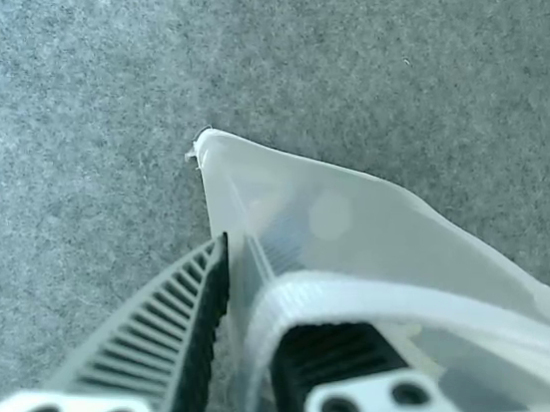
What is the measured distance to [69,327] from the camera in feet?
0.861

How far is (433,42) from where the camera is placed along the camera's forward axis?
0.318 meters

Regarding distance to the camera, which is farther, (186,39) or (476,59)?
(476,59)

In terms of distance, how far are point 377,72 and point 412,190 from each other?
0.084 meters

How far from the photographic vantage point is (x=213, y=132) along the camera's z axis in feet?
0.909

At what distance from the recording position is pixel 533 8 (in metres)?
0.338

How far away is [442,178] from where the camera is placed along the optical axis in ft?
1.048

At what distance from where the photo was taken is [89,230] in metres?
0.263

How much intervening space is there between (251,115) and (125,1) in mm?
98

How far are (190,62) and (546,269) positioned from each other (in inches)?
11.74

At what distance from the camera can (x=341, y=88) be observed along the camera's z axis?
0.981 ft

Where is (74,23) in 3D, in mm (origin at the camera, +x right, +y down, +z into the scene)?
(-115, -105, 259)

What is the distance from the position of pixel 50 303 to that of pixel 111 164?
0.284ft

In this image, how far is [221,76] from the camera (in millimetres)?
279

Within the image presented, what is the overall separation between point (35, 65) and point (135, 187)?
0.284 feet

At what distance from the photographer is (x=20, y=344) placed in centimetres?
25.7

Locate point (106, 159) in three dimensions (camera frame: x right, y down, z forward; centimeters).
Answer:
(-9.9, -2.7, 26.5)

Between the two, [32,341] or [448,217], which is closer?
[32,341]

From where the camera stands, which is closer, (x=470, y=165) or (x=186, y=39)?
(x=186, y=39)

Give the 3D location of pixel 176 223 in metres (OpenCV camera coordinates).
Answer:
(-0.060, 0.011, 0.275)

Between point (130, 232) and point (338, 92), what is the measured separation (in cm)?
16.0
